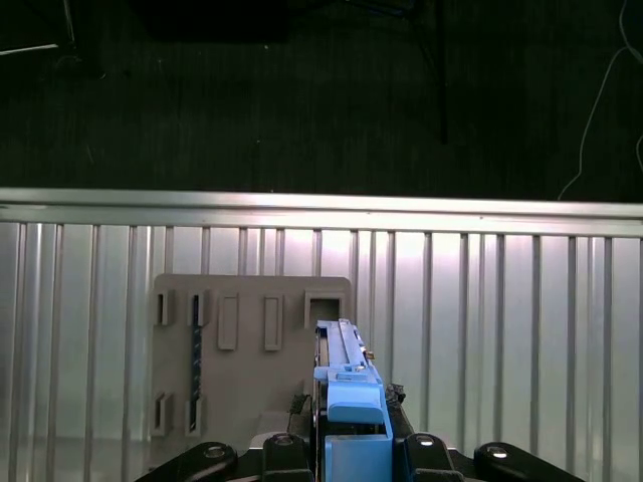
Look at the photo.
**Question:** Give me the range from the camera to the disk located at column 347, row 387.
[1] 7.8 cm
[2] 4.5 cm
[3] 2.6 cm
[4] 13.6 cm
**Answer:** [4]

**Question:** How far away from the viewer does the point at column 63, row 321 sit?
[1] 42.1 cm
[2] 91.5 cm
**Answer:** [1]

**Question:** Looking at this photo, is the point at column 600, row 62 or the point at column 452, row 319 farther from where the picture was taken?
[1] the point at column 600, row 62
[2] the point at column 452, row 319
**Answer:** [1]

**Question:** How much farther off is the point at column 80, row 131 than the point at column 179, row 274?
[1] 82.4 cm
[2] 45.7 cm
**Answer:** [1]

